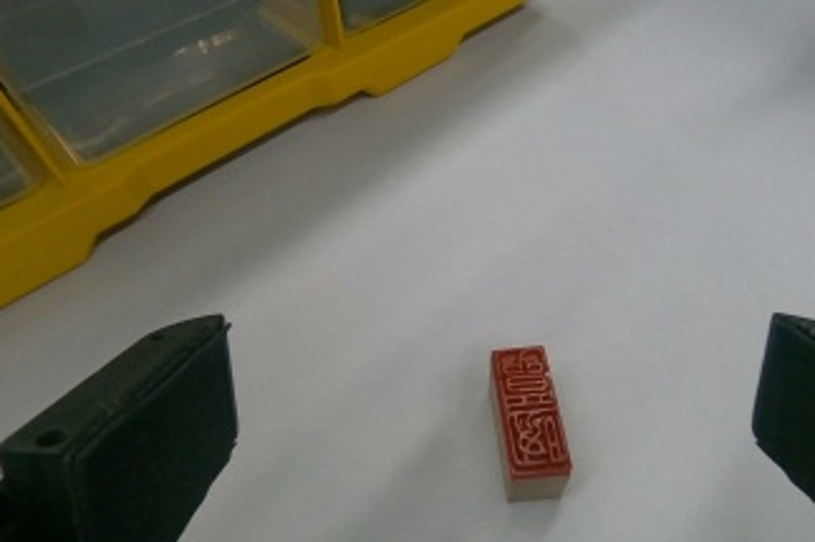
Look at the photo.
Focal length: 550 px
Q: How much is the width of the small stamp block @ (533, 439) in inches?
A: 0.6
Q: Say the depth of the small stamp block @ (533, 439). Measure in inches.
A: 5.4
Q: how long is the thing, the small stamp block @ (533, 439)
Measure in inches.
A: 1.5
